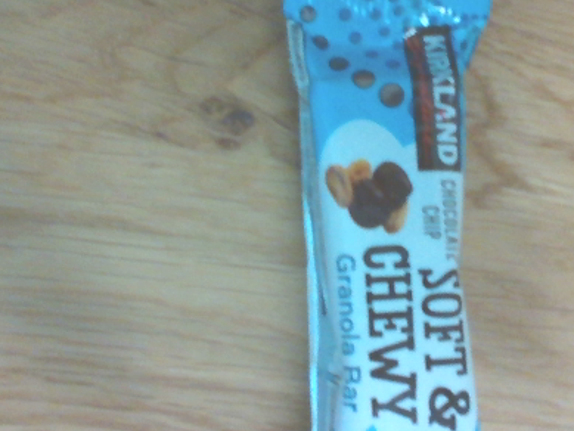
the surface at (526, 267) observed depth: 0.193 m.
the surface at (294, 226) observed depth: 0.190 m.
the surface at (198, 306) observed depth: 0.188 m.
